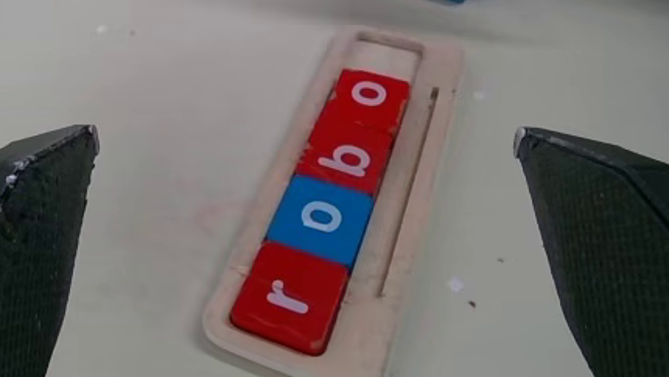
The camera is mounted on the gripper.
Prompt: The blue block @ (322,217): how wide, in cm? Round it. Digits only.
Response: 3

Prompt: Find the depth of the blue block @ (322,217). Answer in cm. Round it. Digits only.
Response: 22

